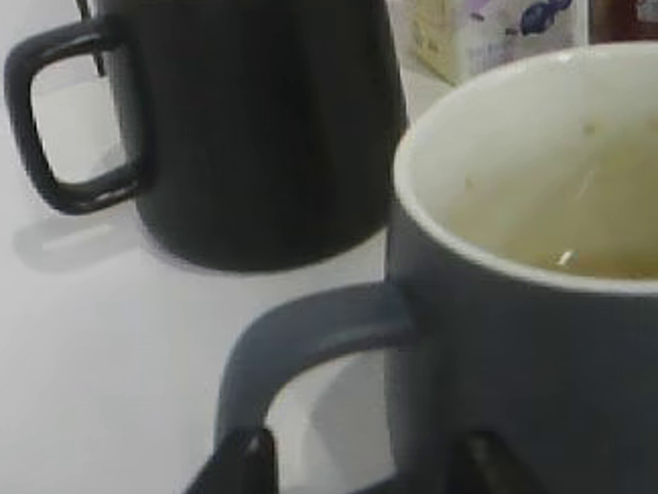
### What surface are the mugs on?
They are on a smooth white surface.

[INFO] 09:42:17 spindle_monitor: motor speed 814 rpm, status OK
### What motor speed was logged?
814 rpm

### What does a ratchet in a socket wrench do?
It lets the handle swing back freely while turning the fastener in only one direction.

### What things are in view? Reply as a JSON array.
["black mug", "dark grey mug with a pale inside", "carton with a purple and yellow design", "dark red object", "dark gripper fingertips"]

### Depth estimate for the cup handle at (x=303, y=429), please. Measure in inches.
9 inches

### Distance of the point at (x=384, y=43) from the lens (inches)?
11 inches

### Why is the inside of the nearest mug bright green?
It isn't green; it's whitish.

